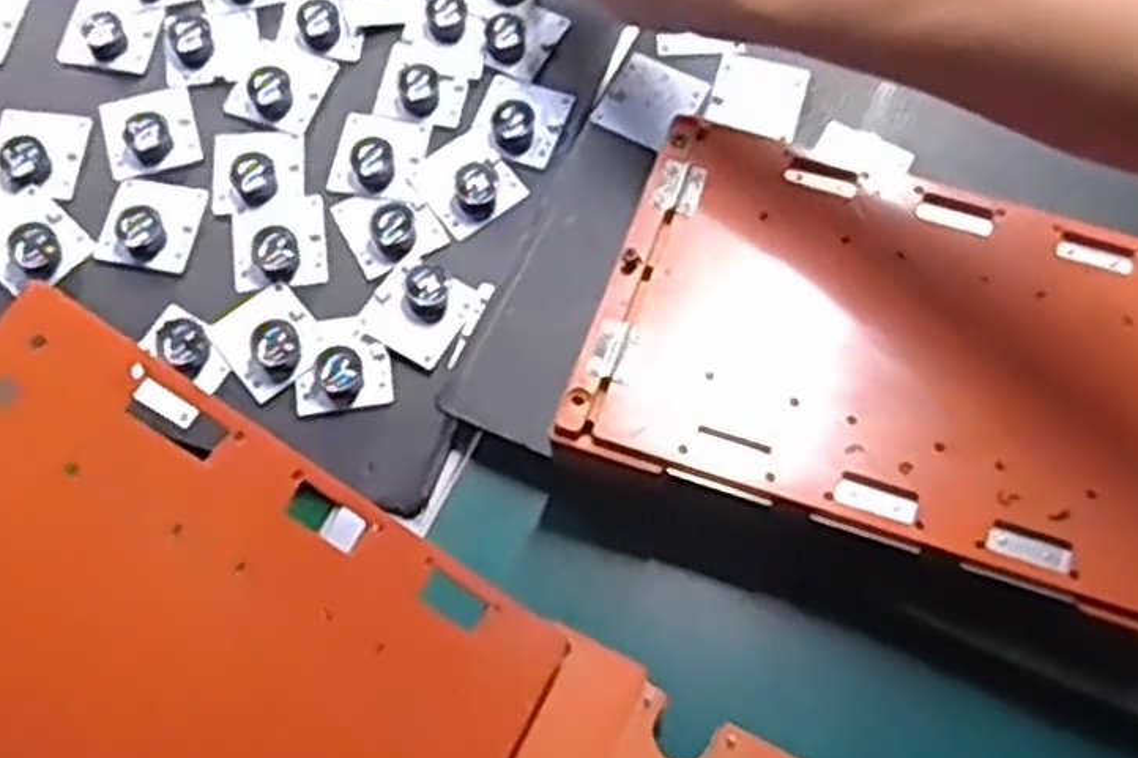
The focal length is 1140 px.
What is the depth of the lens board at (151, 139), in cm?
58.4
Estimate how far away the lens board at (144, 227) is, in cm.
56.8
